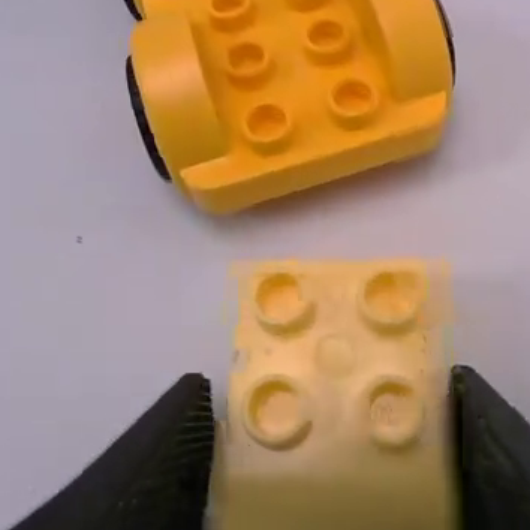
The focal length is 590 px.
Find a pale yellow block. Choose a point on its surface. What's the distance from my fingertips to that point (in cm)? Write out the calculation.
Where the fingertips would meet: pixel (328, 403), depth ≈ 9.5 cm
Pale yellow block: pixel (337, 443), depth ≈ 8.2 cm
Forward = object depth - fingertip depth = 8.2 - 9.5 = -1.3 cm
Right of the fingertips ≈ 0.1 cm
Down from the fingertips ≈ 0.1 cm
Distance = √(forward² + right² + down²) = √((-1.3)² + 0.1² + 0.1²) = 1.3 cm
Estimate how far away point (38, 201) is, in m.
0.13
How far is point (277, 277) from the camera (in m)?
0.09
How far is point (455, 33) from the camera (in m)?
0.14
